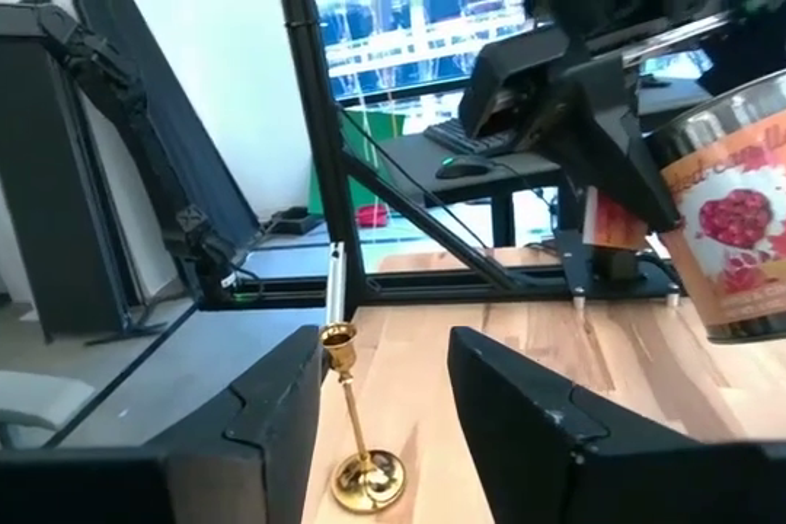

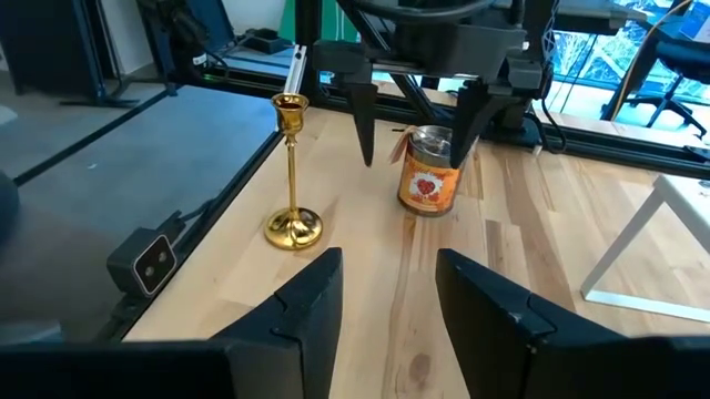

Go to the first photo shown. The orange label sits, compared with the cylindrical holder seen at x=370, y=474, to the right in the photo.
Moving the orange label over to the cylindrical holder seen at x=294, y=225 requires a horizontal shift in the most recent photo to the left.
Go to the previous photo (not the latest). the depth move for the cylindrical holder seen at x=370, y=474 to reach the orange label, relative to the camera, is closer
